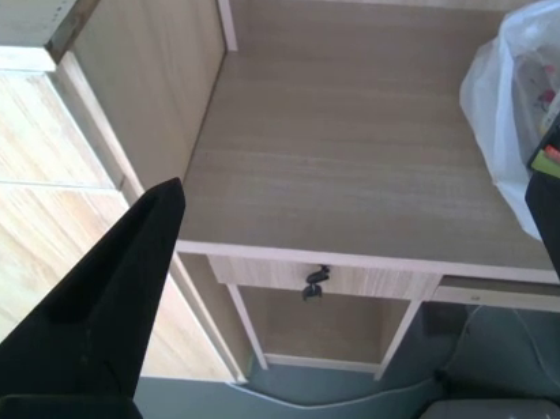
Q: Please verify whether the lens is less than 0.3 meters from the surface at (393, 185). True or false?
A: False.
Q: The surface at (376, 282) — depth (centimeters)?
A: 55.1 centimeters.
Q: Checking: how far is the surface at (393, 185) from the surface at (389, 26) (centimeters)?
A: 30.5 centimeters.
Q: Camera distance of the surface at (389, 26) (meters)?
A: 0.687 meters.
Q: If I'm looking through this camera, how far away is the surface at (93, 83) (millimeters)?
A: 330 millimeters.
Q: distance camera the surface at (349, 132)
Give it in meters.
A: 0.569 meters.
